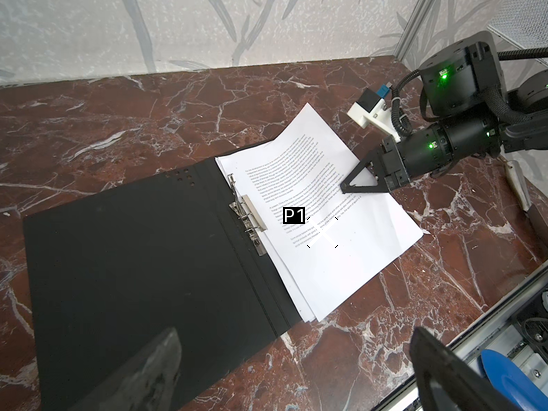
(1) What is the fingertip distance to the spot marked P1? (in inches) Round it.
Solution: 12 inches.
